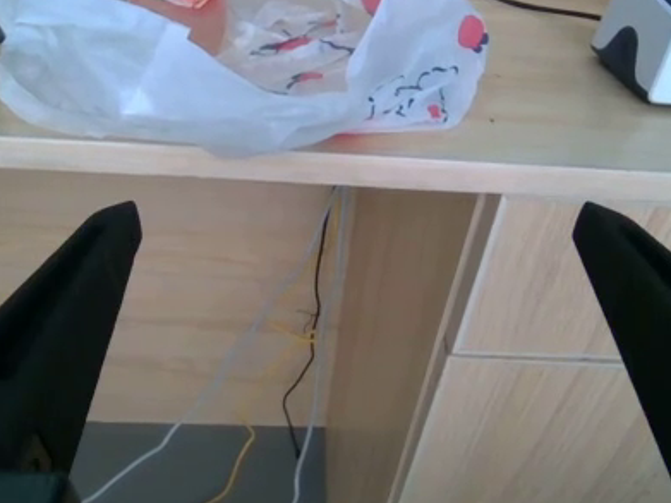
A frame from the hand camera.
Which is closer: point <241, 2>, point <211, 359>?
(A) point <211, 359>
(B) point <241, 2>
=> B
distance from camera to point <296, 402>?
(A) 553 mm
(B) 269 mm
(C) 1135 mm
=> C
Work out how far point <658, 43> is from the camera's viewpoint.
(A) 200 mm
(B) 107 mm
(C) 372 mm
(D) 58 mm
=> C
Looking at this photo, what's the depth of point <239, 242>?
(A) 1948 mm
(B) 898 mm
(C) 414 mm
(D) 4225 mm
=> B
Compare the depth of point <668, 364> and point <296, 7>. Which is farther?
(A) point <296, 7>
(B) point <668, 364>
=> A
